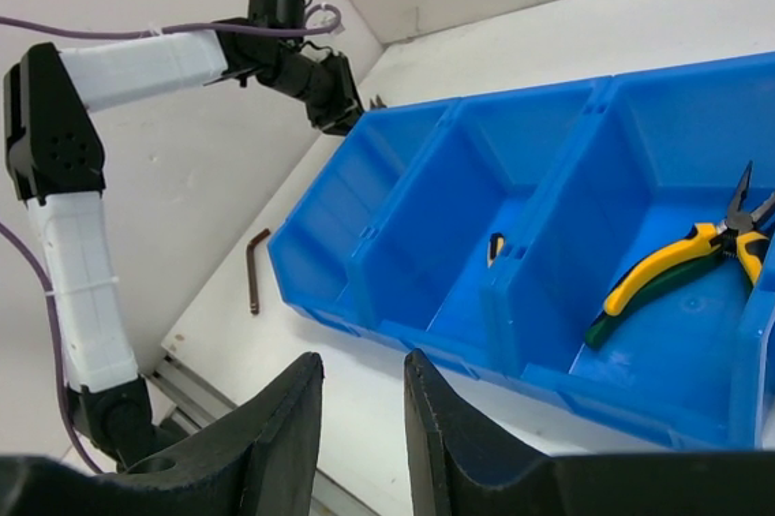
1. In the camera view, which horizontal direction from the gripper is the glossy blue plastic tray at pixel (594, 172) in?
Right
2. On which side of the pliers at pixel (737, 236) does the gripper appear in the picture, right or left?
Left
3. After the gripper moves 4.5 inches in its pointing direction, are the fingertips short of the point level with the pliers at pixel (737, 236)? (yes/no)
Yes
